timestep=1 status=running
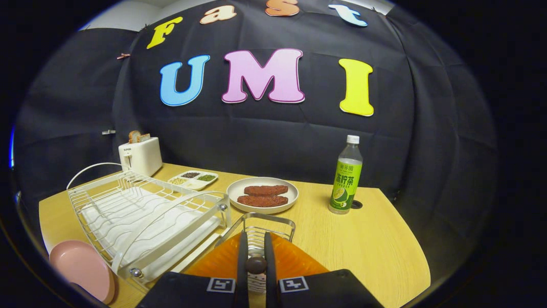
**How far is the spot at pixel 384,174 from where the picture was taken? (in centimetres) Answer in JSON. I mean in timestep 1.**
{"answer_cm": 65.9}

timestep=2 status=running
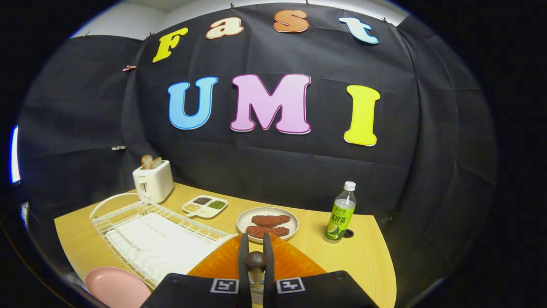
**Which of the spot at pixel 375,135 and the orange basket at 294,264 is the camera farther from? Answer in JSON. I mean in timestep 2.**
{"answer": "spot at pixel 375,135"}

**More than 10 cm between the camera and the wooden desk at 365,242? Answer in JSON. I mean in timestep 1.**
{"answer": true}

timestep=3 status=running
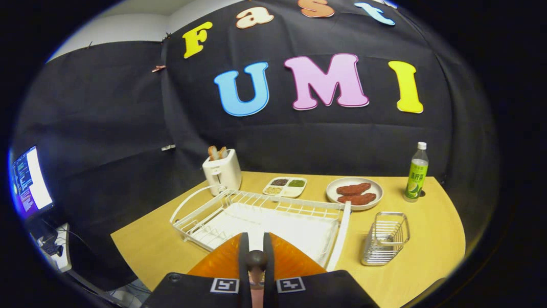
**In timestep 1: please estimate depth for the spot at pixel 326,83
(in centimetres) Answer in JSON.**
{"answer_cm": 61.1}

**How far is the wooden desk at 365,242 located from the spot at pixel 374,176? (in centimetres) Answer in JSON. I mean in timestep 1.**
{"answer_cm": 49.9}

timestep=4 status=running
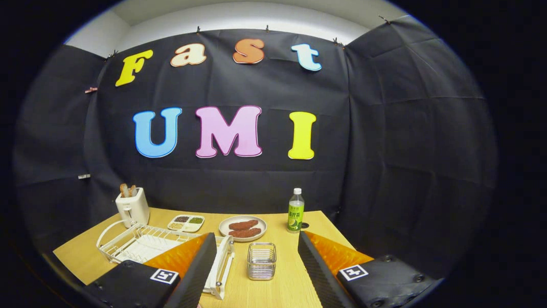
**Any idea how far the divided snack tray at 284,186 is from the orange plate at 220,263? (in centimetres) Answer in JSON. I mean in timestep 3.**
{"answer_cm": 58.6}

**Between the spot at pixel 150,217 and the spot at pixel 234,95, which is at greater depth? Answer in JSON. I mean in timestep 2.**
{"answer": "spot at pixel 234,95"}

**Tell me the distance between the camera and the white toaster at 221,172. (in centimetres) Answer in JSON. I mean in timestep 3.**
{"answer_cm": 61.8}

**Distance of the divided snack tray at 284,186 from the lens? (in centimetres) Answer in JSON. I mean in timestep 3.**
{"answer_cm": 65.7}

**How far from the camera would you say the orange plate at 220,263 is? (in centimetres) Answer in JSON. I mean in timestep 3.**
{"answer_cm": 8.0}

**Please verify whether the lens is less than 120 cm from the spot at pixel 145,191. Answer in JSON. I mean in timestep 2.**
{"answer": true}

